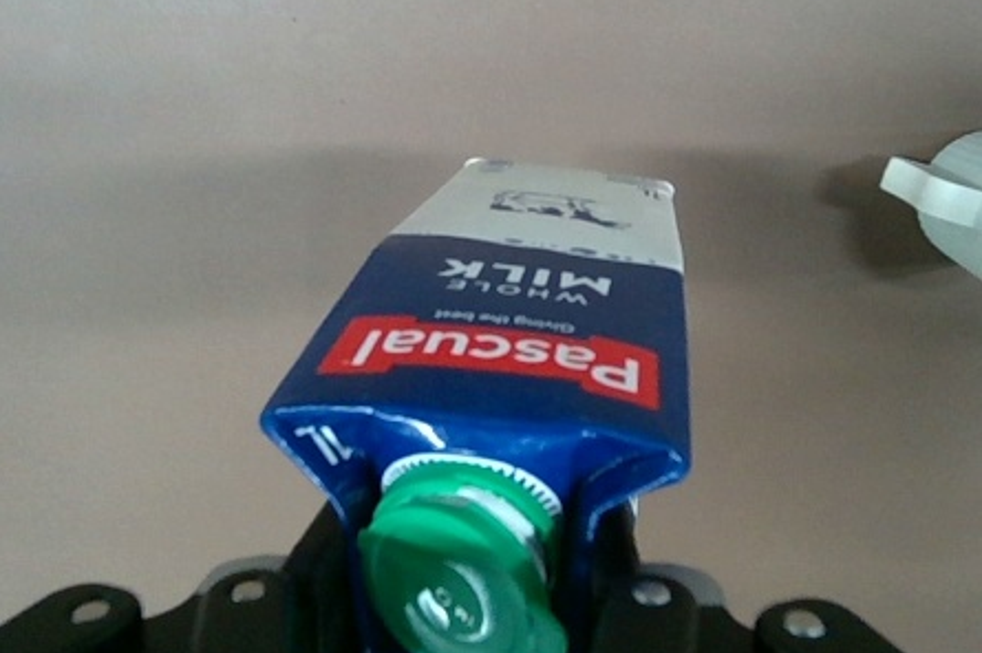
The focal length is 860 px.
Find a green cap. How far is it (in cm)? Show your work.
Pixel: (460, 539)
Endpoints: (374, 519), (552, 616)
Span in the image = √((552 - 374)² + (616 - 519)²) = 203 px
Actual span ≈ 3.0 cm
Depth = focal length · actual span / span in the image = 860 · 3.0 / 203 = 12.7 cm
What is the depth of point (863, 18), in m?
0.462
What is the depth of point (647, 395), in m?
0.141
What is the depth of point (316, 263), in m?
0.511
